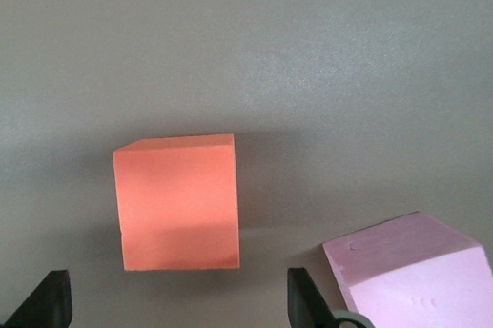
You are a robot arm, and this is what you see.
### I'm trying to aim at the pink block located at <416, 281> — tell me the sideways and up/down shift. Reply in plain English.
The end effector points straight at the pink block located at <416, 281> after shifting 11.0 cm right and 0.8 cm down.

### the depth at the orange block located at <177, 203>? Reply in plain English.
The camera is separated from the orange block located at <177, 203> by 18.1 cm.

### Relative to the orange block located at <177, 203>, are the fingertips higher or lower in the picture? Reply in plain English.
The fingertips are lower in the picture.

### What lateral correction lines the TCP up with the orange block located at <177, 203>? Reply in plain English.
Measured sideways from the fingers, the position of the orange block located at <177, 203> is 0.2 cm left.

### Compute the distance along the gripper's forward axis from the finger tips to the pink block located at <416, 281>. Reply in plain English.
Moving straight along its axis, the tool tip reaches the level of the pink block located at <416, 281> after 0.5 cm.

